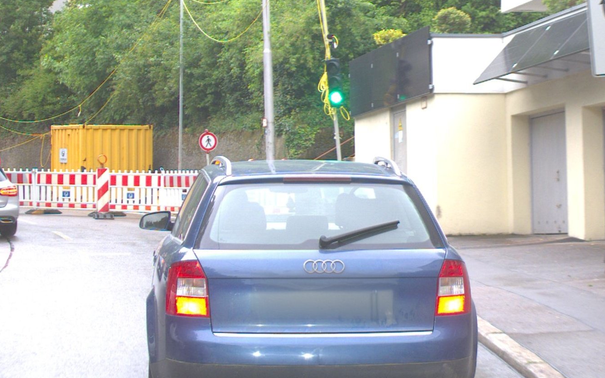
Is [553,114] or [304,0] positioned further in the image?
[304,0]

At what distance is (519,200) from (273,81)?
1327cm

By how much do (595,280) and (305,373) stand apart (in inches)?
393

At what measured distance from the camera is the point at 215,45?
136 ft

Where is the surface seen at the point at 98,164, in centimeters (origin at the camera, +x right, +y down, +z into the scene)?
(-575, -69, 4379)

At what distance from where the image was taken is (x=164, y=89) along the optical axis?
46.2 m

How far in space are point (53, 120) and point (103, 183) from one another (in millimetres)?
18552

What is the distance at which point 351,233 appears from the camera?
7.41 m

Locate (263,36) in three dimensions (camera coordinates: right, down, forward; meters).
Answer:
(-0.99, -3.79, 38.88)

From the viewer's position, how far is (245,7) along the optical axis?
3967cm

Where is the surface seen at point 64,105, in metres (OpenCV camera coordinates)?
(-8.17, -2.85, 53.53)

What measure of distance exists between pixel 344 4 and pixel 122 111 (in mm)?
15119

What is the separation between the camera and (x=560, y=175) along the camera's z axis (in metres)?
25.5

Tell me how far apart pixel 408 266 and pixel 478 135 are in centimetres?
1920

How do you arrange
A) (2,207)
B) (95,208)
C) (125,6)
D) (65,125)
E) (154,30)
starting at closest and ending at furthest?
(2,207)
(95,208)
(154,30)
(125,6)
(65,125)

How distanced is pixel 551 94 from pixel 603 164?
7.09 feet

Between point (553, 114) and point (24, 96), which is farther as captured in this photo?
point (24, 96)

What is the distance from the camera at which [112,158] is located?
36.0 meters

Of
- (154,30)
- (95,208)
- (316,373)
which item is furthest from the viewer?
(154,30)

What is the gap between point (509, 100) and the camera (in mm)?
26346

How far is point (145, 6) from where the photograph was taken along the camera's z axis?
48.3 metres

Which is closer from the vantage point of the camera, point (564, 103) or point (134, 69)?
point (564, 103)

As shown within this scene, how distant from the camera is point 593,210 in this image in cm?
2332
